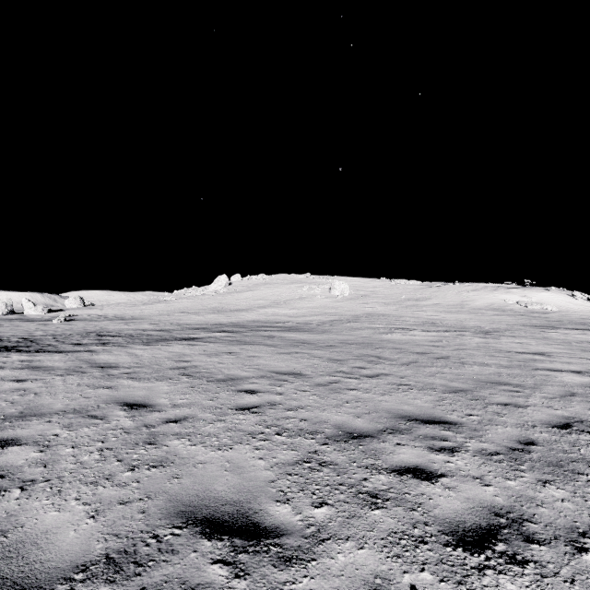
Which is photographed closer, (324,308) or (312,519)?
(312,519)

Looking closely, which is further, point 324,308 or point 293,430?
point 324,308

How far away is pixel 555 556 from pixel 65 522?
4441 mm

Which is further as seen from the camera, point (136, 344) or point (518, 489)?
point (136, 344)

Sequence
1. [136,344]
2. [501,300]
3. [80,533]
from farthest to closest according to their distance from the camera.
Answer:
[501,300] > [136,344] > [80,533]

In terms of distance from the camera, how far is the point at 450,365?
10.1 m

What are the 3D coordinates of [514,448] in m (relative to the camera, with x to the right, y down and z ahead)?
(3.33, 2.32, 4.46)

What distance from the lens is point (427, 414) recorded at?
577cm

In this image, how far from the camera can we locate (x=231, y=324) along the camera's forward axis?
77.1 feet

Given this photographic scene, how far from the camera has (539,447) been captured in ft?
14.8

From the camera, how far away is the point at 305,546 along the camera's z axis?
2.60 meters

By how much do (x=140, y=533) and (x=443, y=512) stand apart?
2982mm

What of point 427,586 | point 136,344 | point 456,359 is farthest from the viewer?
point 136,344

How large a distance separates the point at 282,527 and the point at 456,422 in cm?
402

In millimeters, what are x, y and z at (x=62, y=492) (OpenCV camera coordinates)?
(-2551, 2167, 3232)

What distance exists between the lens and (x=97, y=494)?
3.21m

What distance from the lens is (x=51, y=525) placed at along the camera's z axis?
276 cm

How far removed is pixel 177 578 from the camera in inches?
89.4

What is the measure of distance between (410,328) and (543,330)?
8742 mm

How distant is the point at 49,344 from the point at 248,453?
554 inches

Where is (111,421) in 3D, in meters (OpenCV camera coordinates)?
(-3.18, 2.19, 5.10)

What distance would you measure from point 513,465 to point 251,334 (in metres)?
14.8

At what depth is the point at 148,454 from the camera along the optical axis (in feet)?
13.3
